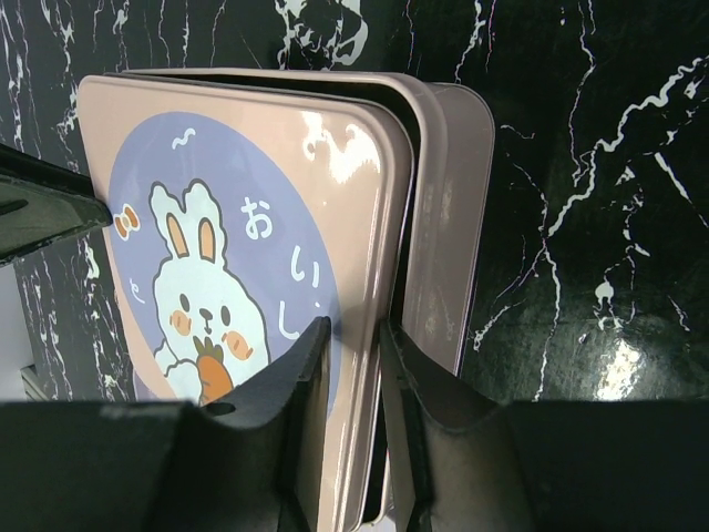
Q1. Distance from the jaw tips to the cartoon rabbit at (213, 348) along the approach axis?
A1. Something like 2.4 centimeters.

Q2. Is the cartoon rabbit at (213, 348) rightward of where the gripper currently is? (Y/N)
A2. N

